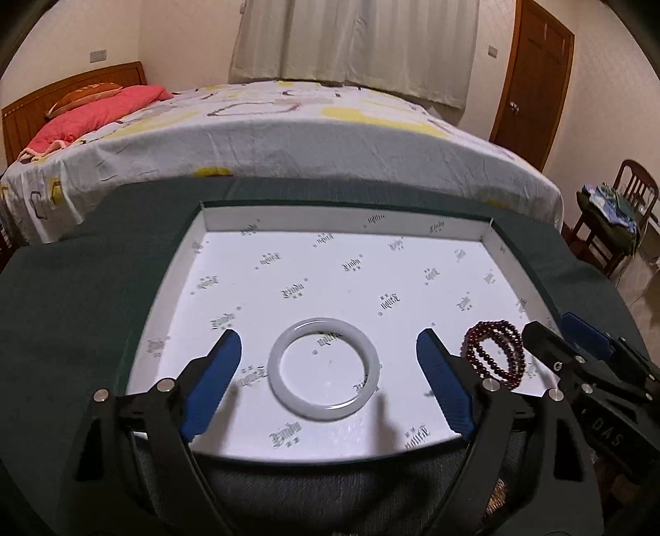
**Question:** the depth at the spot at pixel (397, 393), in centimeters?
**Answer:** About 14.4cm.

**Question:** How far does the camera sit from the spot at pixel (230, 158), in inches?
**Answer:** About 15.7in.

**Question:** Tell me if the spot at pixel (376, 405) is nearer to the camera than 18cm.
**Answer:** Yes.

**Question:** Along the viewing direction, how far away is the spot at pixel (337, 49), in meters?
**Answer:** About 1.181m.

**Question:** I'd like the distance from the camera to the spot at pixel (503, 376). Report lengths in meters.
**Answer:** About 0.144m.

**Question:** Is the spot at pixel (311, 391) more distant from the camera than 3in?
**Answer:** Yes.

